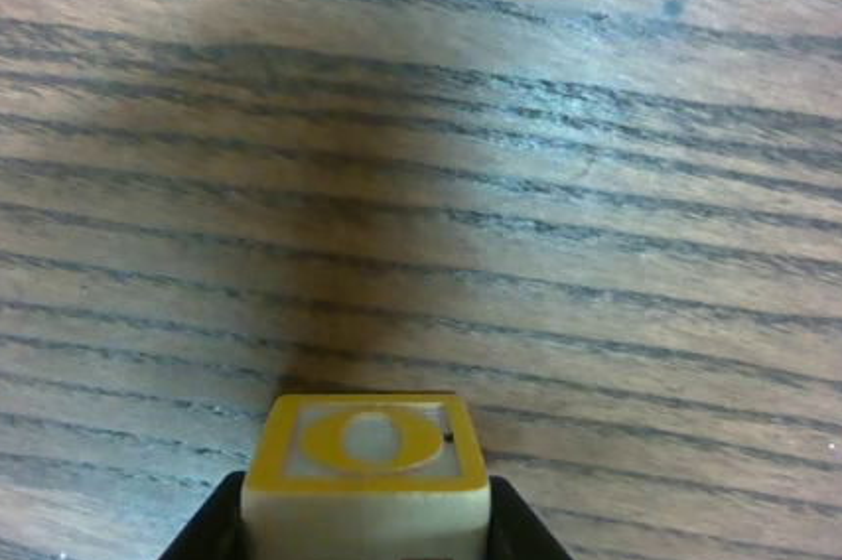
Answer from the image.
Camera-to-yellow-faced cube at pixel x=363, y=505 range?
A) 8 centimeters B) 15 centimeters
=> A
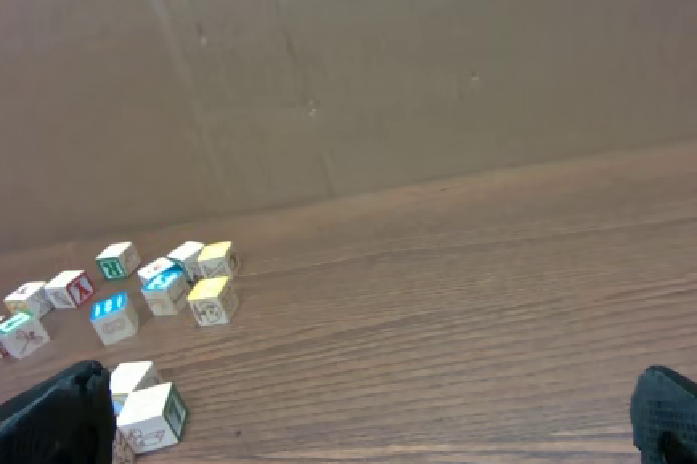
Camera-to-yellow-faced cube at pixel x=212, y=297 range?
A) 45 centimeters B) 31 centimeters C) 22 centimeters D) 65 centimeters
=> A
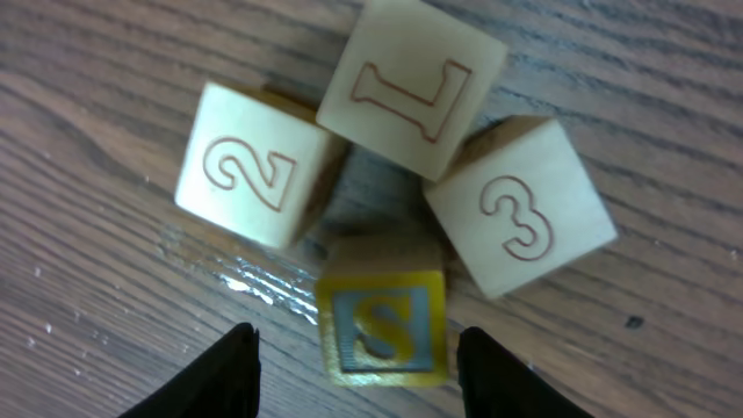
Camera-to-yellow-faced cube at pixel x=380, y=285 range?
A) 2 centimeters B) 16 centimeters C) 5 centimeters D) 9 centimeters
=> D
